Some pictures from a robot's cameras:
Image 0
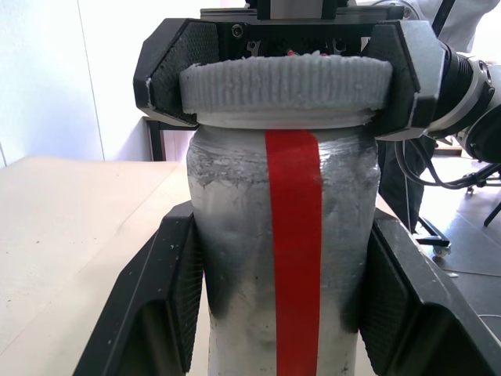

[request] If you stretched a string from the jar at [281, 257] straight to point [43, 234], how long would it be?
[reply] Approximately 0.455 m.
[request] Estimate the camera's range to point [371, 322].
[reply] Maybe 0.070 m.
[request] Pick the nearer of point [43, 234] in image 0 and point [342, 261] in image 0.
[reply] Point [342, 261] in image 0 is closest.
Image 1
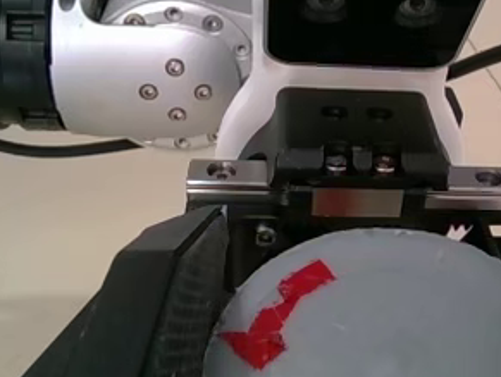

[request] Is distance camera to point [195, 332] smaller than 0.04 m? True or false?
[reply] false
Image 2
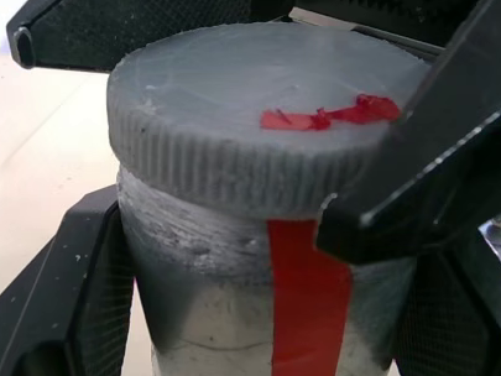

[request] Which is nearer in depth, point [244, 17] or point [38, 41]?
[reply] That's point [38, 41].
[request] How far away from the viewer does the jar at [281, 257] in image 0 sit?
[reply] Estimated at 0.064 m.
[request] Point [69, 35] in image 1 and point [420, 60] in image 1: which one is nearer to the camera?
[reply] Point [420, 60] in image 1, it seems.
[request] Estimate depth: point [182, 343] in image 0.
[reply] I'd say 0.067 m.
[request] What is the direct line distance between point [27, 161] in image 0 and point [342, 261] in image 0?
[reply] Estimated: 0.881 m.
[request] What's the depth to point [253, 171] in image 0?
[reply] I'd say 0.061 m.
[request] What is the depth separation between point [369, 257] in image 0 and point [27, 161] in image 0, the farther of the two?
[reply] The gap is 0.668 m.
